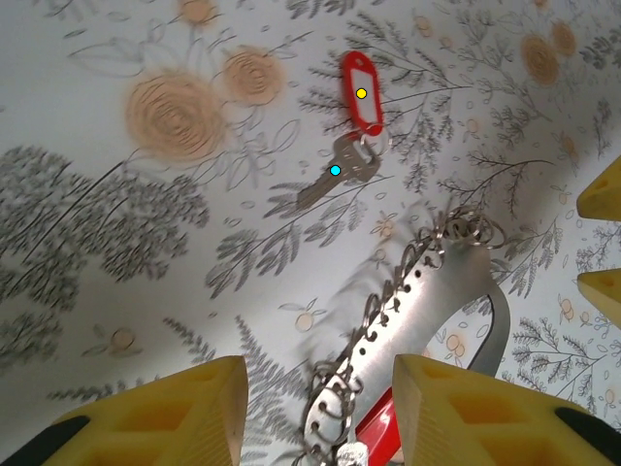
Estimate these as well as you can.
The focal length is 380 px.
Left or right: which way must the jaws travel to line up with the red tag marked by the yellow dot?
right

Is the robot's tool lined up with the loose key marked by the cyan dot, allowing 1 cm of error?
no

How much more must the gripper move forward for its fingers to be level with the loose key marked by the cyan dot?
roughly 11.2 cm

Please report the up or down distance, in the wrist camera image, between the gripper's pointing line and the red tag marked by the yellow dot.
5.2 cm up

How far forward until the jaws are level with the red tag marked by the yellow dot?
roughly 14.1 cm

